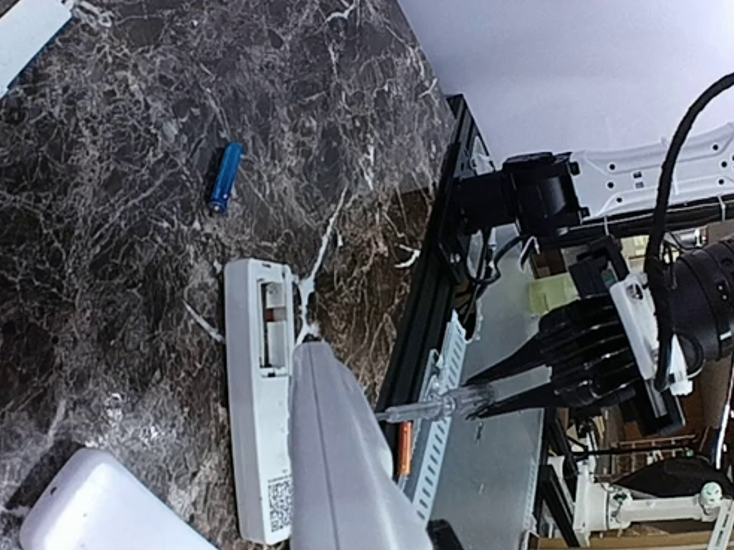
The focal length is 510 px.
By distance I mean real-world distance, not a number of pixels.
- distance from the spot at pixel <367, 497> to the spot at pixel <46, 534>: 5.7 inches
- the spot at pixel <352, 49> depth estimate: 17.1 inches
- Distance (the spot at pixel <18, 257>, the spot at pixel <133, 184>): 2.7 inches
